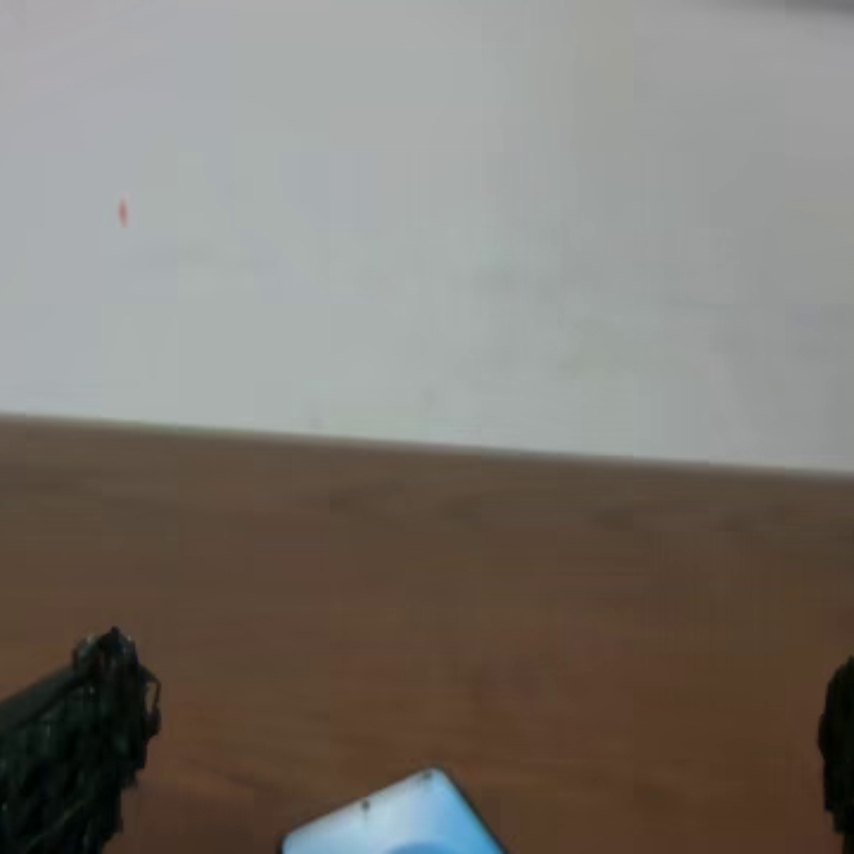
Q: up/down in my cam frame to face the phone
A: down
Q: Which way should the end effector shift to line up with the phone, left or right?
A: left
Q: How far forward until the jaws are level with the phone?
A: 14.1 centimetres
